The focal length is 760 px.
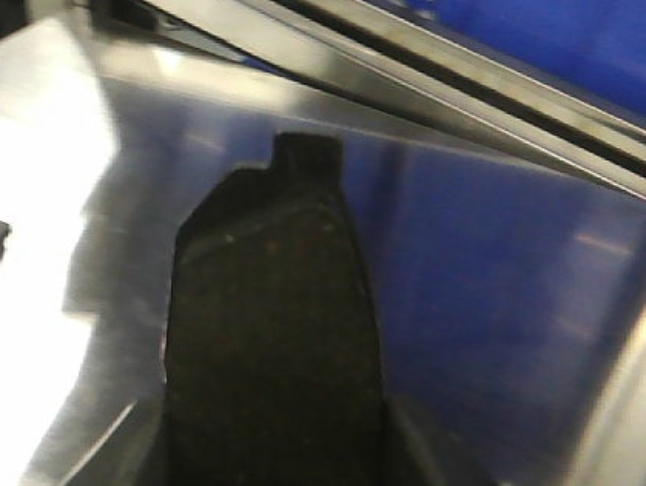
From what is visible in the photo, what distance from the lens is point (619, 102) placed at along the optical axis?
2.183ft

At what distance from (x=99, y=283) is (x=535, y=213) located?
1.025 feet

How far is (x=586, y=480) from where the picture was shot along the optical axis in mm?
388

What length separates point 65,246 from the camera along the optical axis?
0.468 meters

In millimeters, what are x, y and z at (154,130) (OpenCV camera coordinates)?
(-129, -86, 583)

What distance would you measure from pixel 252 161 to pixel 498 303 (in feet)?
0.689

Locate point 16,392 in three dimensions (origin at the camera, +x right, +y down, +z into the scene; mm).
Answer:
(-153, 75, 375)

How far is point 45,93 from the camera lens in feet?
1.969

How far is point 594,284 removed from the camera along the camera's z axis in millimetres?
514

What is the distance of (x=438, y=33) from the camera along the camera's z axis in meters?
0.655

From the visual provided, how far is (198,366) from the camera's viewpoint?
11.0 cm

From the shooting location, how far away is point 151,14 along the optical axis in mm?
742

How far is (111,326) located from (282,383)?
0.329m

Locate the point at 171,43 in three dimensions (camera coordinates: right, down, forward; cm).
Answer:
(-13.6, -17.9, 69.0)

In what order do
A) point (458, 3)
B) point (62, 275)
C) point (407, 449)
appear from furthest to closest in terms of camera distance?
point (458, 3) → point (62, 275) → point (407, 449)

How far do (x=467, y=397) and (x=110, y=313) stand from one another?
20.3 cm

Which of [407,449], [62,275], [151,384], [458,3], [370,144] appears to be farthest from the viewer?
[458,3]

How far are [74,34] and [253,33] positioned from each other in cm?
15.9

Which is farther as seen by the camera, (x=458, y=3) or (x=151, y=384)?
(x=458, y=3)

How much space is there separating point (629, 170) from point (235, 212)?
0.583 meters

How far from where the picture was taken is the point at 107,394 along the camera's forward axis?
1.254 ft

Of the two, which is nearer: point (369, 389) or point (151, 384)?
point (369, 389)

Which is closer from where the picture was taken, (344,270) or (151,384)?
(344,270)
